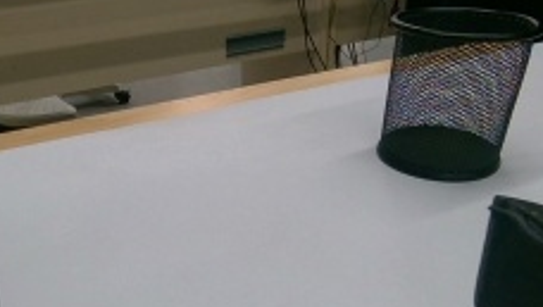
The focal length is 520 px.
Please report the distance between the lens and point column 65, row 105.
a: 26.4 centimetres b: 51.2 centimetres c: 192.4 centimetres d: 99.3 centimetres
Answer: c
Say the depth of point column 5, row 241.
a: 62.9 centimetres b: 42.5 centimetres c: 19.5 centimetres d: 28.8 centimetres
Answer: d
Tell me whether point column 420, row 303 is closer to the camera than point column 8, row 189.
a: No b: Yes
Answer: b
Which one's nearer, point column 113, row 222 or point column 101, row 13?
a: point column 113, row 222 b: point column 101, row 13
Answer: a
From where this photo was taken, how far away is point column 356, row 41?
a: 189.0 centimetres b: 103.0 centimetres c: 30.6 centimetres d: 56.1 centimetres
Answer: a
So how far is point column 356, row 41 from point column 5, row 241?
a: 29.0 centimetres b: 52.4 centimetres c: 94.9 centimetres d: 171.8 centimetres
Answer: d
Any idea how far point column 101, row 13 is from point column 420, row 303?
a: 201.7 centimetres b: 134.1 centimetres
Answer: b
